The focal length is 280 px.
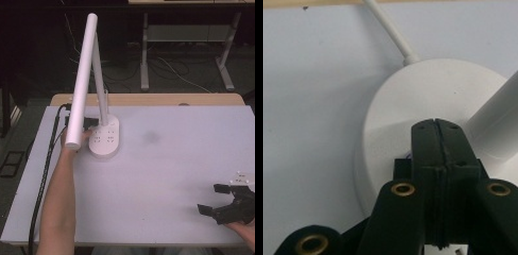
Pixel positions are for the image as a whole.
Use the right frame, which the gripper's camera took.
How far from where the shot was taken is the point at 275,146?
135mm

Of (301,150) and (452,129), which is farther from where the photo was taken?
(301,150)

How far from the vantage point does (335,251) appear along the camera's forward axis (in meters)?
0.05

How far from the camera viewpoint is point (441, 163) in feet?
0.25

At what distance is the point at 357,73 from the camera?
16.4cm

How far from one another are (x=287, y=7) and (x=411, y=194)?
0.19 m

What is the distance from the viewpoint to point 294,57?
0.16m

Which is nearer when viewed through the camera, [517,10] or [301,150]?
[301,150]

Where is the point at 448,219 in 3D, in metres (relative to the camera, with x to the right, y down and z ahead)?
(0.016, 0.025, 0.076)

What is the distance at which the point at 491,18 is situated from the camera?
0.22 metres

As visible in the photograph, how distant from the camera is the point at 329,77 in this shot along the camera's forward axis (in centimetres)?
15.9

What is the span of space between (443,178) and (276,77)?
11.4 cm

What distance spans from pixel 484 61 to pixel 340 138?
117 mm

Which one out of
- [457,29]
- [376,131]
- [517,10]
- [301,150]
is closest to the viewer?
[376,131]

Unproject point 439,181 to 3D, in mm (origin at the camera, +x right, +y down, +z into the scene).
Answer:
(13, 14, 74)

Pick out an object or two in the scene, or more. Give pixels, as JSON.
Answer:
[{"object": "white cord", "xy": [375, 12]}]

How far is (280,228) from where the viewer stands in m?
0.12

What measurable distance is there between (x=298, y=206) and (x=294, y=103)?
52 mm
